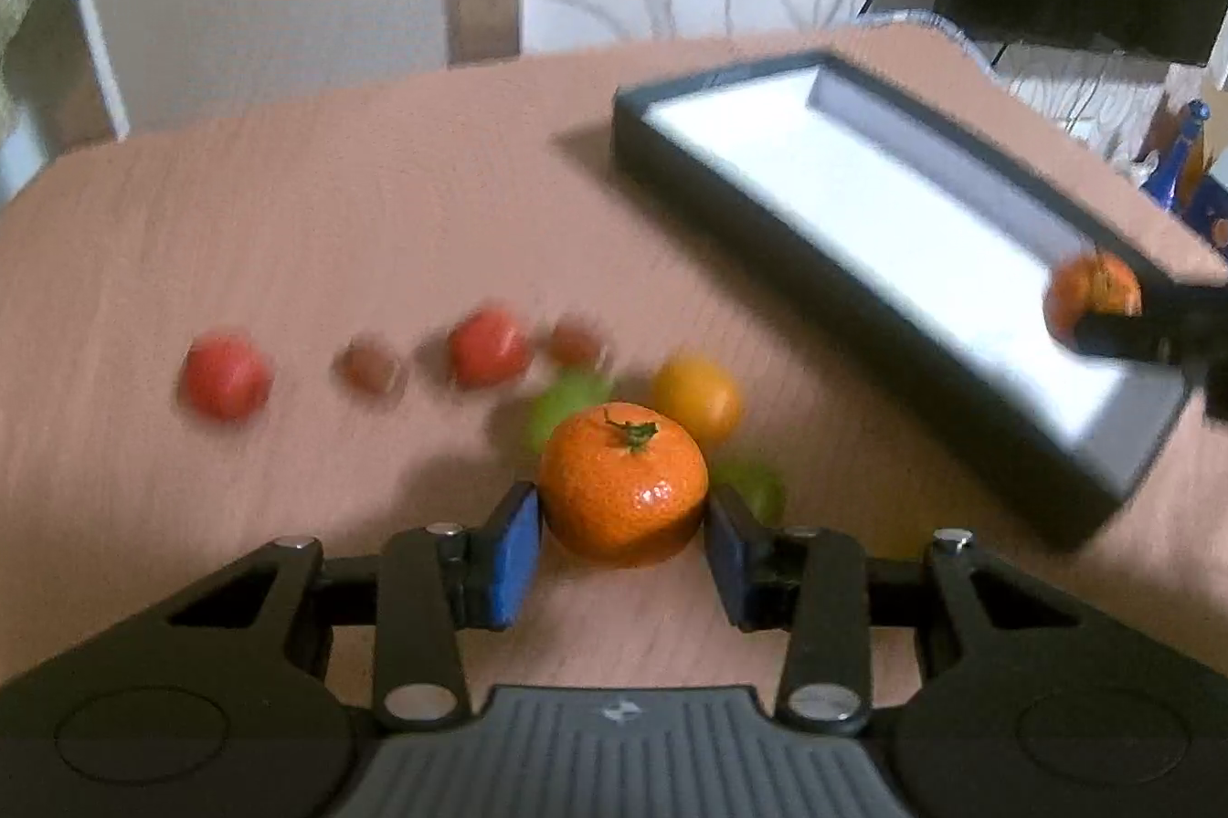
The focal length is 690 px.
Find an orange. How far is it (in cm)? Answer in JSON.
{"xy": [623, 477], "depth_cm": 14.6}
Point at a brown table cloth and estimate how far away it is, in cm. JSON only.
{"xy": [59, 494], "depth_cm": 19.5}
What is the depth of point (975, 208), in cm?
35.9
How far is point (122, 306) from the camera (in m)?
0.268
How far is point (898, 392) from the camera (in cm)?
25.3
